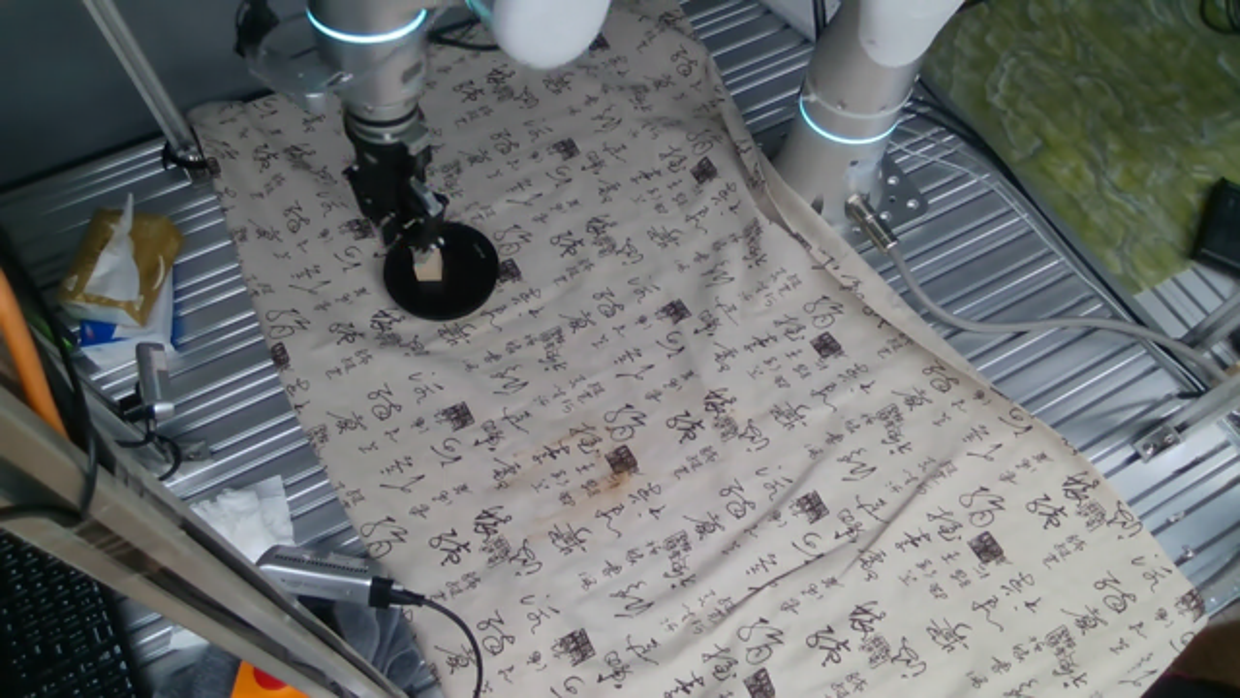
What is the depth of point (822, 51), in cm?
101.6
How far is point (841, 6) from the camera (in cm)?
95.9
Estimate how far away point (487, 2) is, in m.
0.702
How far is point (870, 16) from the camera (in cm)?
90.4
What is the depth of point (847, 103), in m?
1.029
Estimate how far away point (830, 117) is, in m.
1.059
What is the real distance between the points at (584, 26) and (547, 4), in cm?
4.3
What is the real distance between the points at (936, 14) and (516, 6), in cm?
47.2
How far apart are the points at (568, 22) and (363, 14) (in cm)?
17.5
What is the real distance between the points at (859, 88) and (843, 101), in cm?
2.9
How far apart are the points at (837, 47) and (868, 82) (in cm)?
5.2
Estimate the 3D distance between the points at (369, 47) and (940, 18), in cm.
57.4
